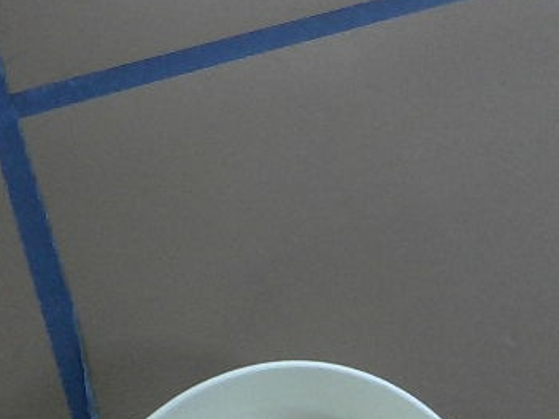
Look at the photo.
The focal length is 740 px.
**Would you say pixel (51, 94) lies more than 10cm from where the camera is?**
Yes

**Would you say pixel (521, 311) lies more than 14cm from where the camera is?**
Yes

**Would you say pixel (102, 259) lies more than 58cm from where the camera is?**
No

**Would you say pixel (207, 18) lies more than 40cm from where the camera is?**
No

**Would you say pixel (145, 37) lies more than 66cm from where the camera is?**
No

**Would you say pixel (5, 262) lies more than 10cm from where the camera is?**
Yes

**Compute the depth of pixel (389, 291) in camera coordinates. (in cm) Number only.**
25.9

